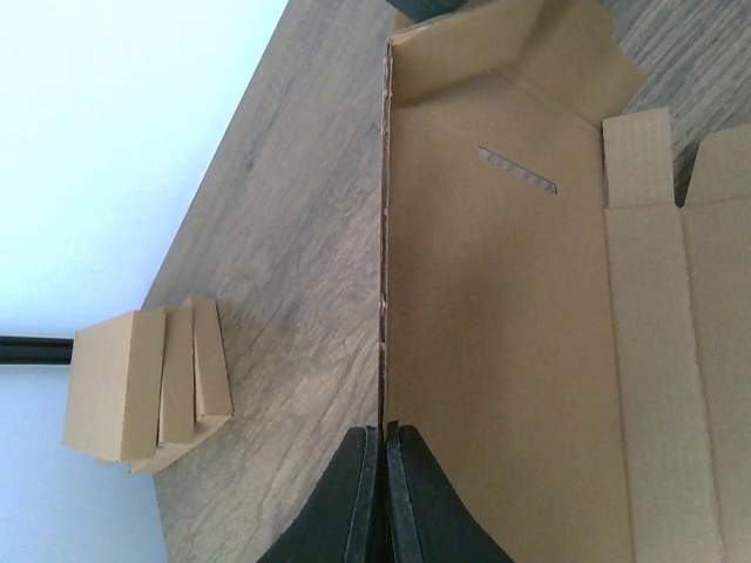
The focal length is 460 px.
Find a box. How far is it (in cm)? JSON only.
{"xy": [115, 366], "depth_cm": 42.5}
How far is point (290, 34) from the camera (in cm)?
47.5
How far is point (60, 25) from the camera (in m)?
0.441
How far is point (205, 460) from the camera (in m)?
0.480
